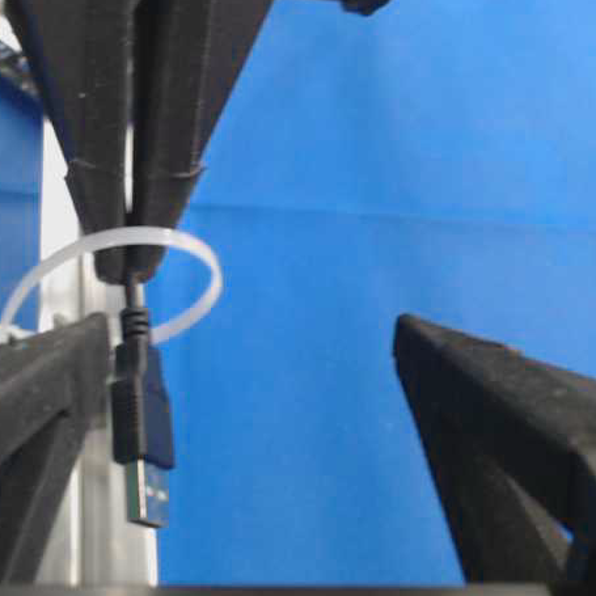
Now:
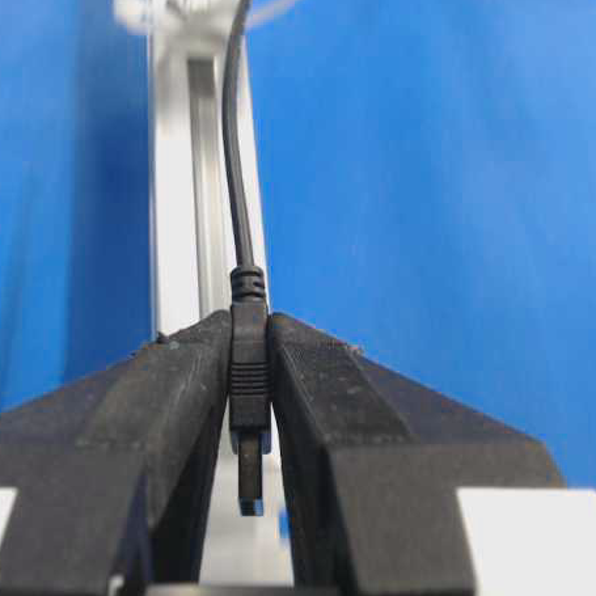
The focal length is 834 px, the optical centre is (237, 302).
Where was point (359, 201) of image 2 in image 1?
[297, 531]
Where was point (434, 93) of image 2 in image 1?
[381, 371]
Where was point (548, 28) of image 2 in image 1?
[507, 270]
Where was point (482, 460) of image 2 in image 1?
on the gripper
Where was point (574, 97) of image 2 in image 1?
[542, 358]
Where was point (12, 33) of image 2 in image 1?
out of view
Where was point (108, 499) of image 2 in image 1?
on the gripper
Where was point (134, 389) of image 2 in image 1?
on the gripper
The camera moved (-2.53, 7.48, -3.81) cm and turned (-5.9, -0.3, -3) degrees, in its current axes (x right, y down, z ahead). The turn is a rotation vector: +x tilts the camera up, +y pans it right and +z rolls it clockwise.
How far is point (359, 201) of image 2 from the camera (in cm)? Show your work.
In image 1: (297, 531)
Lens distortion: small
With the camera's turn undone = (297, 531) rotated by (5.9, 0.3, 3) degrees = (290, 444)
Parallax in y = 444 − 201 = 243 px
Pixels from centre = 444 − 302 = 142 px
Depth = (focal length × move down − pixels from centre × move ahead) ÷ parallax = (834 × 7.48 − 142 × (-3.81)) ÷ 243 = (6238.32 − (-541.02)) ÷ 243 = 6779.34 ÷ 243 = 27.9 cm
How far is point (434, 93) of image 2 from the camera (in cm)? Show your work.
In image 1: (381, 371)
Lens distortion: small
With the camera's turn undone = (381, 371) rotated by (5.9, 0.3, 3) degrees = (383, 293)
Parallax in y = 293 − 93 = 200 px
Pixels from centre = 293 − 302 = -9 px
Depth = (focal length × move down − pixels from centre × move ahead) ÷ parallax = (834 × 7.48 − (-9) × (-3.81)) ÷ 200 = (6238.32 − 34.29) ÷ 200 = 6204.03 ÷ 200 = 31.0 cm
